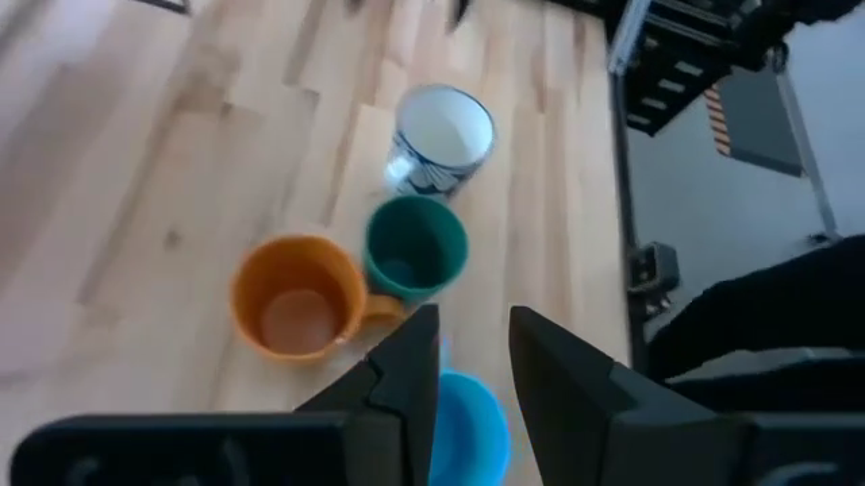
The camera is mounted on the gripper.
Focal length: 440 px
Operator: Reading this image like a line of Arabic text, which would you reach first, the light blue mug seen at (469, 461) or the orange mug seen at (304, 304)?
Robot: the light blue mug
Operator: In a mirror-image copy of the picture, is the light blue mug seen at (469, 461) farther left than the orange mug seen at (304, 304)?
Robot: yes
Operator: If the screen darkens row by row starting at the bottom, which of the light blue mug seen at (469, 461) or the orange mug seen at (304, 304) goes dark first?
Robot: the light blue mug
